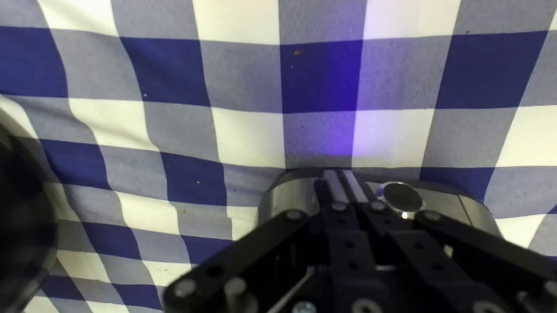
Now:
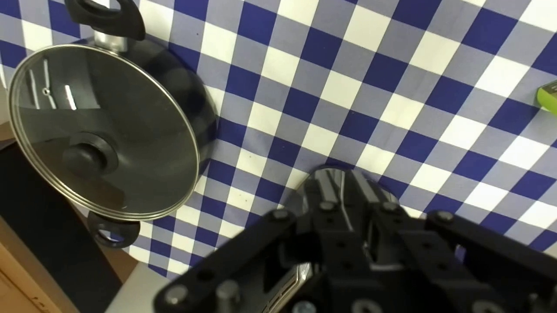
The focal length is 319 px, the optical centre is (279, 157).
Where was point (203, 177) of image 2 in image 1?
[94, 256]
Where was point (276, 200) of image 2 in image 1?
hidden
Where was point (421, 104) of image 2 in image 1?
out of view
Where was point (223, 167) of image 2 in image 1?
[111, 232]
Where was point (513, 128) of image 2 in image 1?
out of view
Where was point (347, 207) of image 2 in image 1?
on the gripper
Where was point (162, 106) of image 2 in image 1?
out of view
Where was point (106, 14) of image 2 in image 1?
out of view
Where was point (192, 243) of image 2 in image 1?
out of view
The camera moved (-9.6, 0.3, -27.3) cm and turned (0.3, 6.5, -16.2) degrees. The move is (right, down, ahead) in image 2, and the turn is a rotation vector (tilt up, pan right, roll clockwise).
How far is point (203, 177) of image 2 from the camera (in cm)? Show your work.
Match in image 1: (94, 256)
Lens distortion: small
Corrected for the turn = (94, 256) rotated by (-0.3, -6.5, 16.2) degrees = (19, 200)
Disparity in x = 19 - 203 = -184 px
Pixels from centre = 19 - 279 = -260 px
Depth = (focal length * move right - pixels from centre * move ahead) / disparity = (319 * (-9.6) - (-260) * (-27.3)) / (-184) = (-3062.4 - 7098) / (-184) = -10160.4 / (-184) = 55.2 cm
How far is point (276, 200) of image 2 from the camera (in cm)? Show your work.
Match in image 1: hidden, so can't triangulate
Estimated depth ~ 54.9 cm
